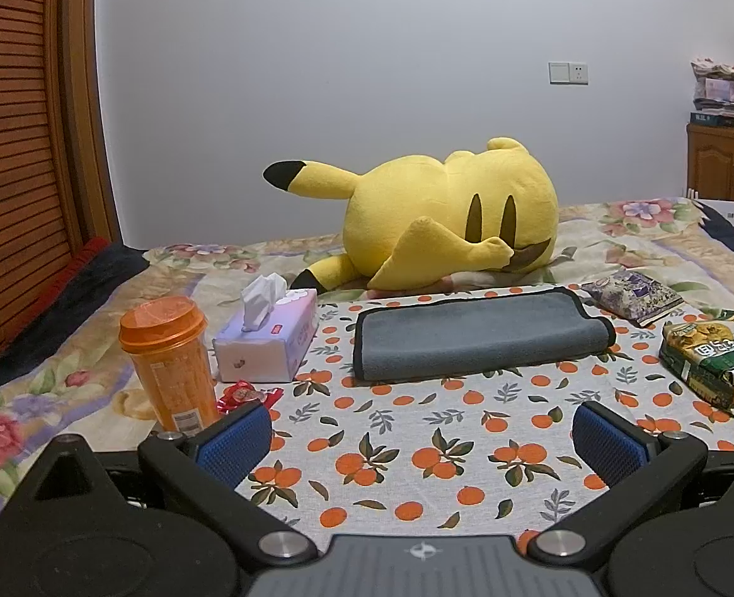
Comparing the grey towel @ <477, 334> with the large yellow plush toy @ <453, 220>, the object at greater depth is the large yellow plush toy.
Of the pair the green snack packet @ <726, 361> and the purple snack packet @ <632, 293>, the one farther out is the purple snack packet.
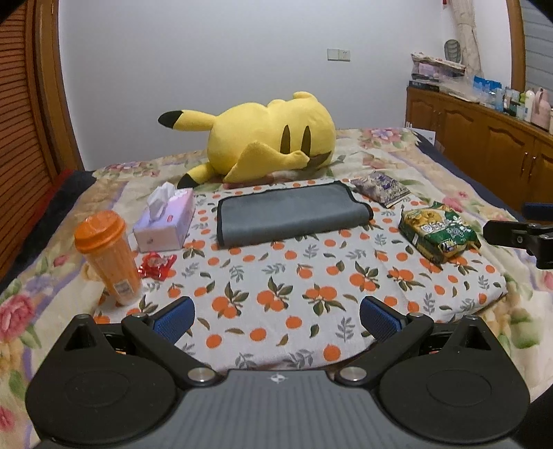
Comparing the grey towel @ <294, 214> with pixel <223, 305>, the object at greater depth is the grey towel @ <294, 214>.
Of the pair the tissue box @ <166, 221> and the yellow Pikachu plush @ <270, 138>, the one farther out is the yellow Pikachu plush.
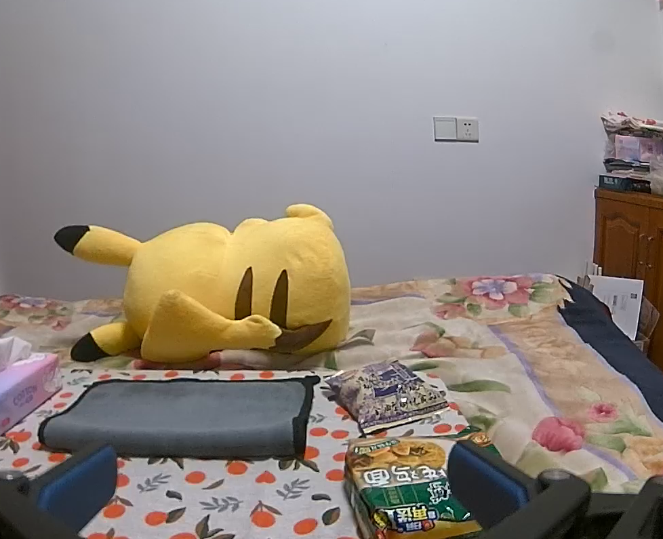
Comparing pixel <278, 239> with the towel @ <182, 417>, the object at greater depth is pixel <278, 239>.
